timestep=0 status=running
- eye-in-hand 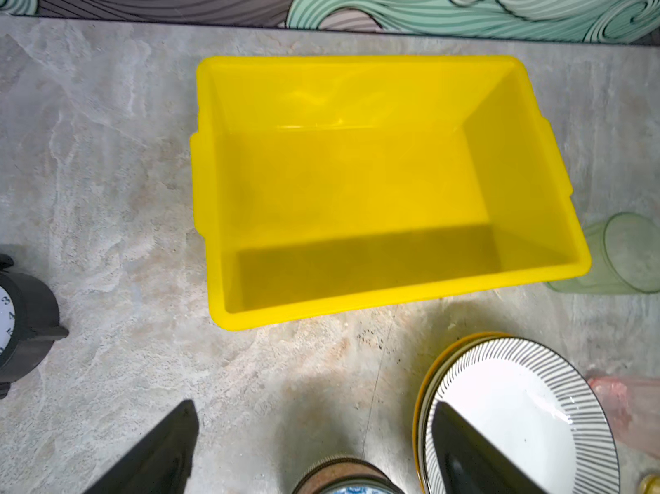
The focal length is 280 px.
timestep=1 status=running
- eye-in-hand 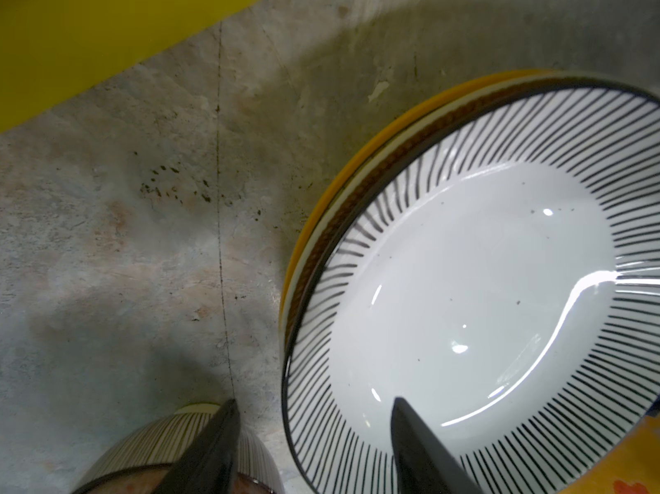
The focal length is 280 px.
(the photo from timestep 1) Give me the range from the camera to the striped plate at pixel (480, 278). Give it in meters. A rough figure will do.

Estimated at 0.14 m.

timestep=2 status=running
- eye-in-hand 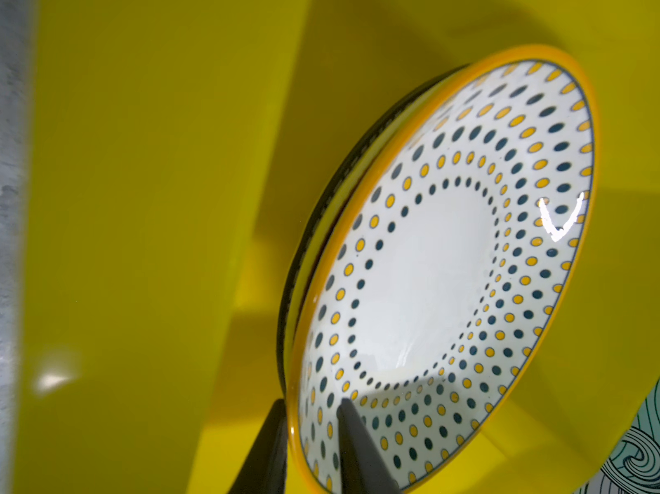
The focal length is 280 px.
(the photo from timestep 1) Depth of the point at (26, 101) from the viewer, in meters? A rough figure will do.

0.10 m, roughly.

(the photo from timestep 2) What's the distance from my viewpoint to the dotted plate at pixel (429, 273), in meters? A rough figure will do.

About 0.15 m from the camera.

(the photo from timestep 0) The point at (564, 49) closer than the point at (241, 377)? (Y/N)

N

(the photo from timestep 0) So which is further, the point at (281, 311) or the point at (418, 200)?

Looks like the point at (418, 200).

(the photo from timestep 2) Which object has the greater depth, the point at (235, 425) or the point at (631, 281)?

That's the point at (631, 281).

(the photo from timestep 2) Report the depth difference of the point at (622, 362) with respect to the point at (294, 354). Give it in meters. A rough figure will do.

The point at (622, 362) sits 0.16 m further back.

